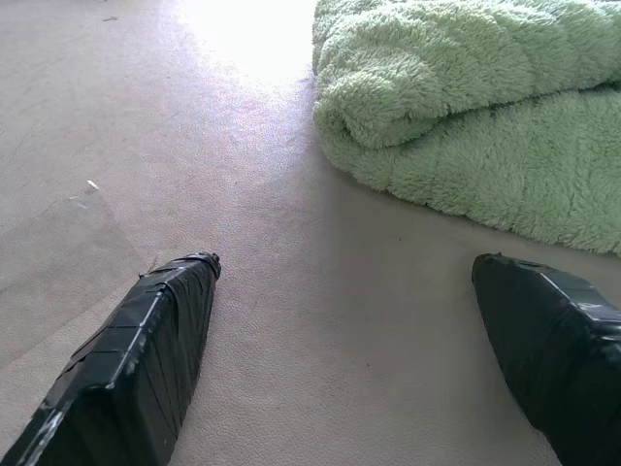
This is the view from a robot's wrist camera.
Q1. is point x=535, y=267 nearer to camera compared to point x=356, y=273
A1. yes

Q2. From where this photo was taken, how far away is point x=303, y=374 (centimeters)?
A2. 8.8 cm

Q3. Could you estimate how far point x=449, y=17 is from the camera (centimeters)?
A3. 8.4 cm

Q4. Let me know the depth of point x=212, y=157. Report lengths in centimeters.
A4. 12.8 cm

Q5. distance camera point x=112, y=104
Report lengths in centimeters.
A5. 14.6 cm

Q6. How far are point x=559, y=241 and point x=212, y=157 from each other (centimeters)?
A6. 10.5 cm

Q7. Work out how far point x=559, y=241 is from the camera's viewpoint. Report lengths in centimeters.
A7. 9.9 cm

